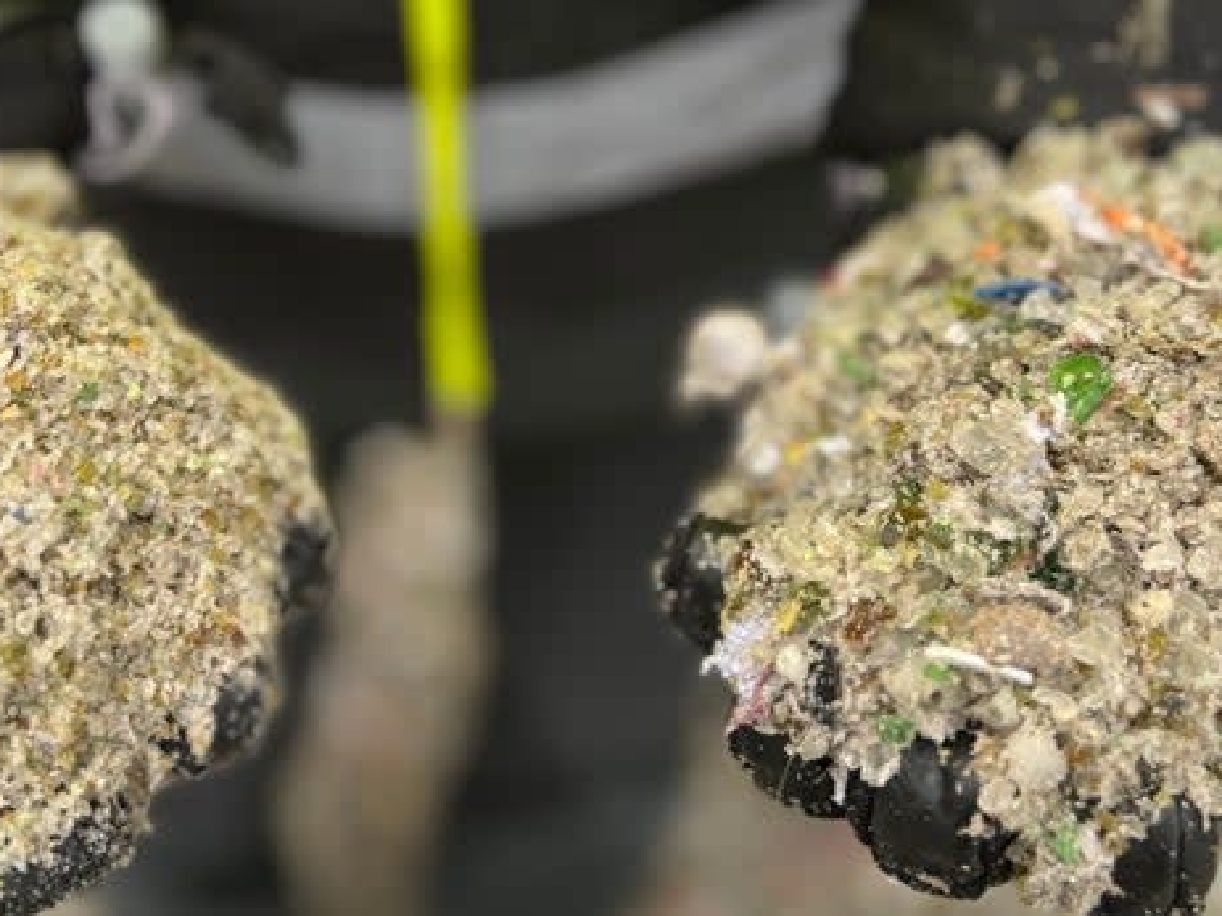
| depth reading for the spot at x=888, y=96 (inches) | 18.5 |
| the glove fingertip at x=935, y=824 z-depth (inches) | 14.1 |
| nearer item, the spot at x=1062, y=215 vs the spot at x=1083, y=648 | spot at x=1083, y=648 |
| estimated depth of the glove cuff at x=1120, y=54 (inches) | 17.6 |
